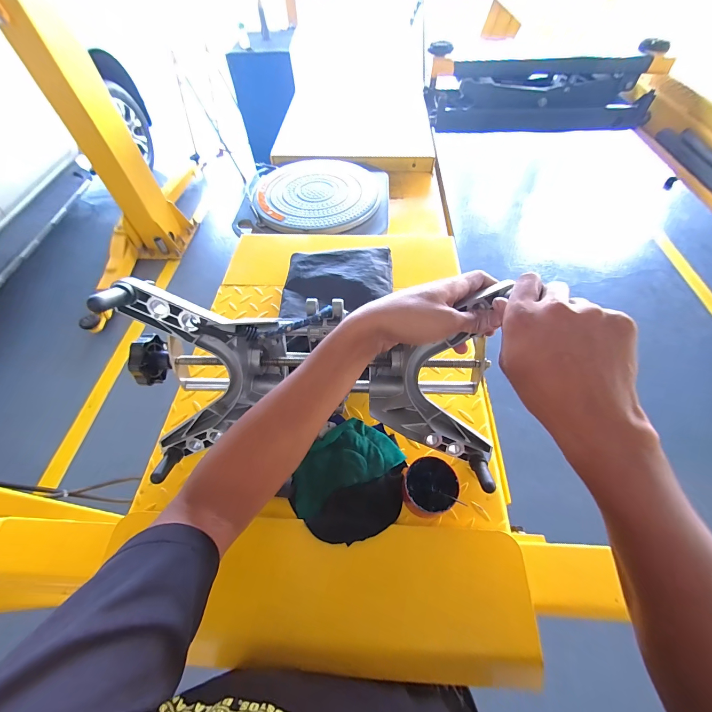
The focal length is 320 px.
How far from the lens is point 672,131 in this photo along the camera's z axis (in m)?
1.232

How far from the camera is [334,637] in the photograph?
35.3 cm

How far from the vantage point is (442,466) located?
412 millimetres

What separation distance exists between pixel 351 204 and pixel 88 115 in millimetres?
2276

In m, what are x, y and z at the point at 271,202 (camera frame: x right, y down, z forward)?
(-0.219, -0.398, 0.823)

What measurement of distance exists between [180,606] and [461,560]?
0.303 meters

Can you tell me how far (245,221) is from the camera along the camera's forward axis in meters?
0.814

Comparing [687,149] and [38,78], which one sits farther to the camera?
[38,78]

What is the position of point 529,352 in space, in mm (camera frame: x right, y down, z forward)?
(140, -3, 256)

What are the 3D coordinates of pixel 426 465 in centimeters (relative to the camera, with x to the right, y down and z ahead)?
(9.3, 14.4, 41.6)

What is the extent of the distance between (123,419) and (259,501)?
1832mm

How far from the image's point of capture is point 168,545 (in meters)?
0.247

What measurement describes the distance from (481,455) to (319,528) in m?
0.226

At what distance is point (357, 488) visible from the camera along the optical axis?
16.28 inches

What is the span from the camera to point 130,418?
1.750 meters

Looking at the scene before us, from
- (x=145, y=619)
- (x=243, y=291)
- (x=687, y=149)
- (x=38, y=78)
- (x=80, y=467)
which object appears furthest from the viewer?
(x=38, y=78)

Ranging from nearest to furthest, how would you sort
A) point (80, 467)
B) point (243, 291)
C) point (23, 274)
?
point (243, 291), point (80, 467), point (23, 274)

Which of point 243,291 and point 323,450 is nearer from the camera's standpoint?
point 323,450

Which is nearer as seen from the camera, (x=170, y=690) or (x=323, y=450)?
(x=170, y=690)

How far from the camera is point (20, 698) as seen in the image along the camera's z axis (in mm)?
159

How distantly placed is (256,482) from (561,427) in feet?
0.920

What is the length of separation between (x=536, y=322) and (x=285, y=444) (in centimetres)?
25.8

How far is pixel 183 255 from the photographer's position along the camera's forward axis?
250.3 cm
